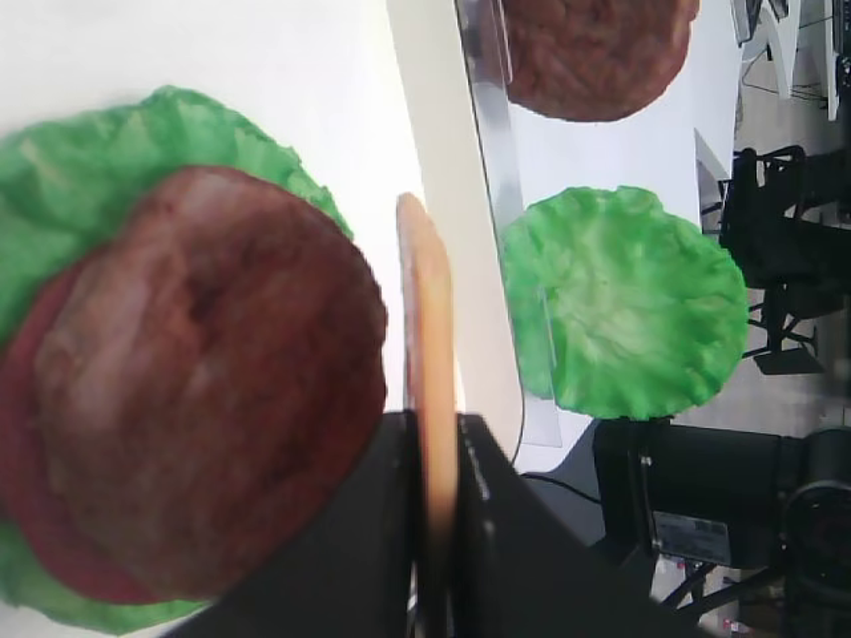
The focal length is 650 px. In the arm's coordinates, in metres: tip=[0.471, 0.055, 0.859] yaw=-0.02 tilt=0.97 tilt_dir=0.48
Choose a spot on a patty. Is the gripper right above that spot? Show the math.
Patty: at (198, 384)
Going straight down, the gripper lands at: (288, 420)
Error right in the image ≈ -0.023 m
Error up in the image ≈ 0.010 m
Image right, in the arm's axes = (cos(yaw), sin(yaw)) = (cos(-0.02), sin(-0.02)) = (1.000, -0.020)
Image up, in the arm's axes = (-sin(yaw), cos(yaw)) = (0.020, 1.000)
Move = error right * image right + error up * image up = -0.023 * (1.000, -0.020) + 0.010 * (0.020, 1.000) = (-0.023, 0.010) m
Goal = tip + move = (0.471, 0.055) + (-0.023, 0.010) = (0.448, 0.065) m
Distance to move = sqrt((-0.023)^2 + 0.010^2) = 0.025 m
Lined up (within 0.02 m)? 0.025 >= 0.02, so no
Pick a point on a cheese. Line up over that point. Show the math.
Cheese: at (428, 306)
Going straight down, the gripper lands at: (288, 420)
Error right in the image ≈ -0.021 m, ignoring height (the point only appears right of the landing spot because of the viewpoint)
Error up in the image ≈ 0.025 m
Image right, in the arm's axes = (cos(yaw), sin(yaw)) = (cos(-0.02), sin(-0.02)) = (1.000, -0.020)
Image up, in the arm's axes = (-sin(yaw), cos(yaw)) = (0.020, 1.000)
Move = error right * image right + error up * image up = -0.021 * (1.000, -0.020) + 0.025 * (0.020, 1.000) = (-0.021, 0.025) m
Goal = tip + move = (0.471, 0.055) + (-0.021, 0.025) = (0.450, 0.080) m
Distance to move = sqrt((-0.021)^2 + 0.025^2) = 0.033 m
Lined up to begin with (within 0.02 m)? 0.033 >= 0.02, so no
